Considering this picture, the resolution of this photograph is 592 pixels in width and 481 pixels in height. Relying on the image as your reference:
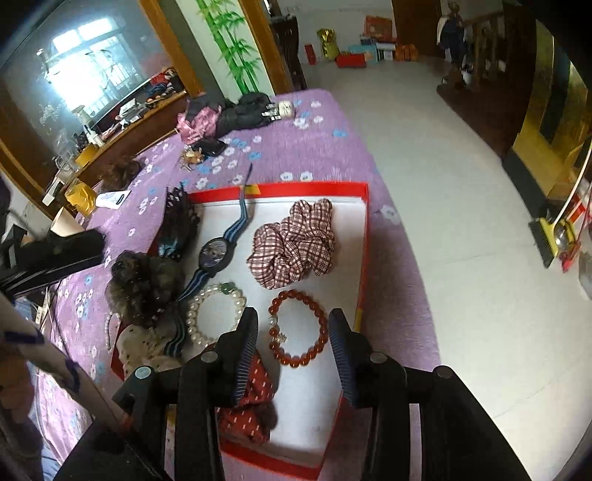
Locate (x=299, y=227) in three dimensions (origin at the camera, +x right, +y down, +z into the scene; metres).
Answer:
(0.006, -0.024, 0.197)

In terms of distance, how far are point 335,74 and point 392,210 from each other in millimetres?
3074

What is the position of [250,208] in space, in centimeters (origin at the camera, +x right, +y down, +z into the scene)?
(-5.1, -5.6, 26.7)

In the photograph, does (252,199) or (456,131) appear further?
(456,131)

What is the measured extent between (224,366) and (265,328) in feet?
0.391

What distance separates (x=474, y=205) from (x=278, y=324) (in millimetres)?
1348

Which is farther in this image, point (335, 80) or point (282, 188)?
point (335, 80)

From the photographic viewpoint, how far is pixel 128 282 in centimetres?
20.6

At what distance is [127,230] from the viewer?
0.355m

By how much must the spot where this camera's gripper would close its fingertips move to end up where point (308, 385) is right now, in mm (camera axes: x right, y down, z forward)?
(12, 68, 32)

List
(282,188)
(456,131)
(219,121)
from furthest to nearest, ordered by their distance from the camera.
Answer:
(456,131)
(219,121)
(282,188)

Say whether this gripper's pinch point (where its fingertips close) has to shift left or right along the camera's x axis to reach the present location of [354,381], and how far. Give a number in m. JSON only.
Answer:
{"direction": "right", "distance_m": 0.021}

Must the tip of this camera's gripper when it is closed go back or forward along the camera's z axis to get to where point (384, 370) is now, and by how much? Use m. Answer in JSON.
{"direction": "back", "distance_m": 0.060}

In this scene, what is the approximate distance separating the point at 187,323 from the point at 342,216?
0.194 metres

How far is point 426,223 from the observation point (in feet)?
3.284

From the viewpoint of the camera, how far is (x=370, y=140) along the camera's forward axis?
1.393 meters

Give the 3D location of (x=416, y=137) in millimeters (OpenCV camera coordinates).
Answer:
(904, -860, 1315)

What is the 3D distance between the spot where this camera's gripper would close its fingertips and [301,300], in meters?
0.067

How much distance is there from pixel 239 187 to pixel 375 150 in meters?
1.380

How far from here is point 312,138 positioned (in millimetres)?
323

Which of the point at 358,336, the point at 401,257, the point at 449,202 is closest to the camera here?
the point at 358,336

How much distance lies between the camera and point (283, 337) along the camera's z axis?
0.606 feet

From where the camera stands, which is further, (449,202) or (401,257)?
(449,202)

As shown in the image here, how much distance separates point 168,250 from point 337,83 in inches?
107.79

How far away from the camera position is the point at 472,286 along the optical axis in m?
0.791

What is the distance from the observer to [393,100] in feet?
5.352

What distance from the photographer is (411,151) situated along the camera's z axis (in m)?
1.255
